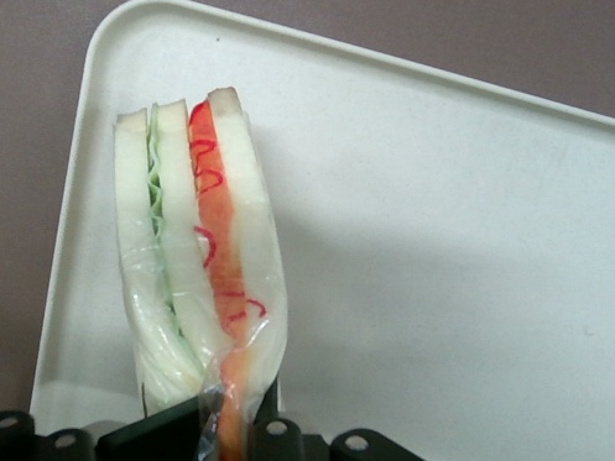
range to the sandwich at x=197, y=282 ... 13.1 centimeters
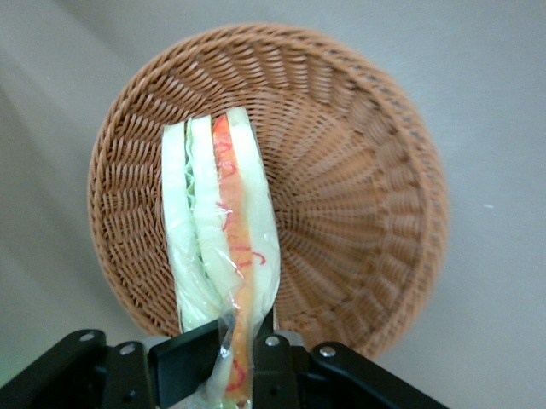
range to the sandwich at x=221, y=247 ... 13.6 centimeters
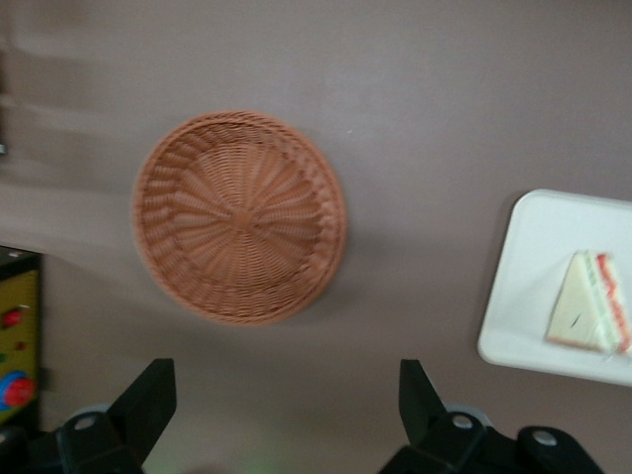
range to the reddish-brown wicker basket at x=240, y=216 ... 56.1 centimeters
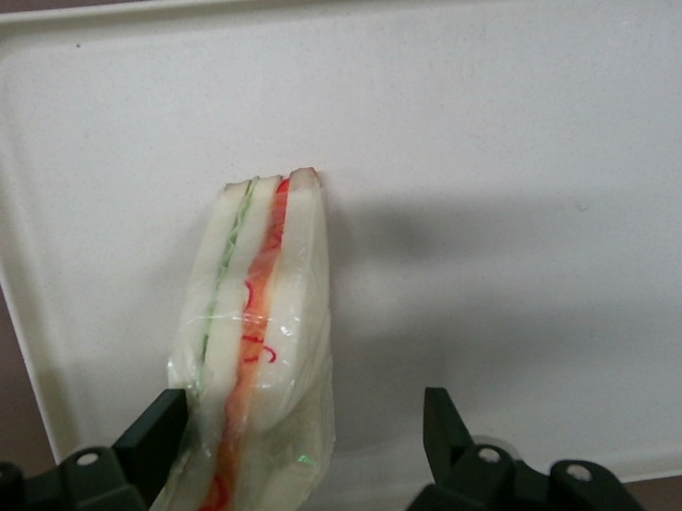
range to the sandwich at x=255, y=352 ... 13.7 centimeters
